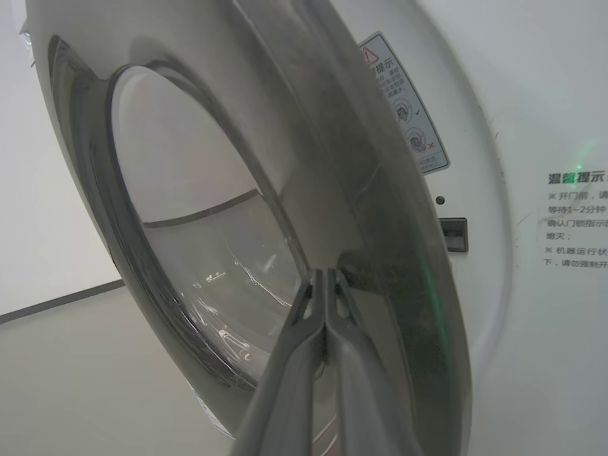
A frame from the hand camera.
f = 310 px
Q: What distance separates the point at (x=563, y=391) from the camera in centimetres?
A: 15.5
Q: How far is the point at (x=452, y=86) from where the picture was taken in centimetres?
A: 13.6
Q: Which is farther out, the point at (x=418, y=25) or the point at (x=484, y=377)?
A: point at (x=484, y=377)
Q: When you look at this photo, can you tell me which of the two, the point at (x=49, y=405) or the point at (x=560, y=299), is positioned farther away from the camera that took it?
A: point at (x=49, y=405)
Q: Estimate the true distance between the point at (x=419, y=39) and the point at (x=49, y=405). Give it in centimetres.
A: 115.1
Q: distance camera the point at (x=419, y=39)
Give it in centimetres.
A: 13.8
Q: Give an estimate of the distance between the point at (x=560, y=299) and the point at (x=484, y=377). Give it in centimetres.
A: 7.3
